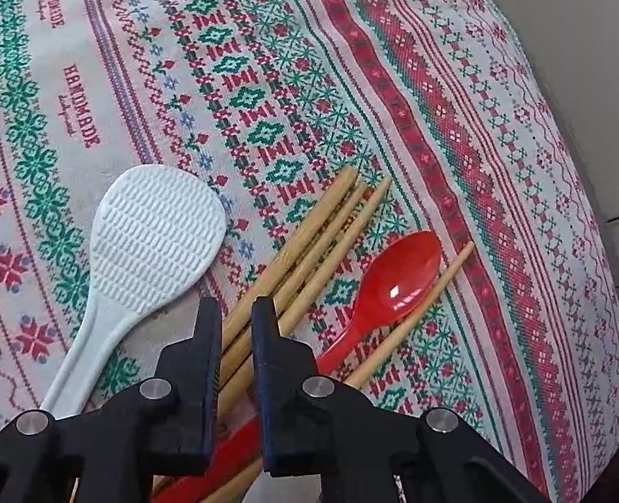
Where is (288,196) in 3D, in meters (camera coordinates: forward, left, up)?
(0.161, 0.008, 0.022)

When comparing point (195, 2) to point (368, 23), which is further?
point (368, 23)

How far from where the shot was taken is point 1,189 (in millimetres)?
122

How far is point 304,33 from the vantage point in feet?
0.580

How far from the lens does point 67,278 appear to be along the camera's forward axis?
12.8 cm

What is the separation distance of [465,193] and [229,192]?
0.385 ft

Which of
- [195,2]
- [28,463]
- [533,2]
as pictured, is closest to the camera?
[28,463]

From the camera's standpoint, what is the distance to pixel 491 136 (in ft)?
0.674

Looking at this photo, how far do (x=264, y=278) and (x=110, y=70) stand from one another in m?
0.110

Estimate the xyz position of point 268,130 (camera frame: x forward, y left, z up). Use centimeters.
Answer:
(16.2, 1.6, 5.1)

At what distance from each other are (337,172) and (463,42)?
0.433 ft

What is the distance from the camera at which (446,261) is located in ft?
0.599

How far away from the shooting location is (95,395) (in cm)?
12.7

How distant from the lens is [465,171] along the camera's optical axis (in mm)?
195

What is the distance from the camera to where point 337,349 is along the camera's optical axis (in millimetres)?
156

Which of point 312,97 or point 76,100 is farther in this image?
point 312,97

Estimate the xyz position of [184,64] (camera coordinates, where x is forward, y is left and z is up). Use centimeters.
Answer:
(15.4, 5.2, 8.0)

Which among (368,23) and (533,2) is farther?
(533,2)

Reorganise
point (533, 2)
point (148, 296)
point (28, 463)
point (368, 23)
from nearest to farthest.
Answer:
point (28, 463)
point (148, 296)
point (368, 23)
point (533, 2)

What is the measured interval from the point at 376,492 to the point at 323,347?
0.099m

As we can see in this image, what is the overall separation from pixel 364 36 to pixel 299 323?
14.4 centimetres

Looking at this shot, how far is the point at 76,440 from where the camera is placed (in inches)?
2.46

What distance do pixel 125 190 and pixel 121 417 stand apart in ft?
0.297
